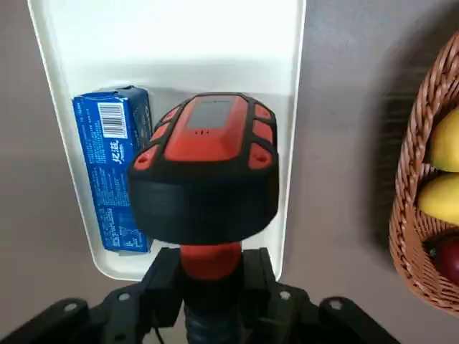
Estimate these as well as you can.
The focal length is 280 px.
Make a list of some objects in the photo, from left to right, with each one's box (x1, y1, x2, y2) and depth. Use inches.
- white plastic tray: [29, 0, 306, 280]; 11.1 in
- blue box: [72, 86, 152, 252]; 10.2 in
- brown wicker basket: [389, 32, 459, 315]; 11.2 in
- yellow fruit: [418, 173, 459, 225]; 10.8 in

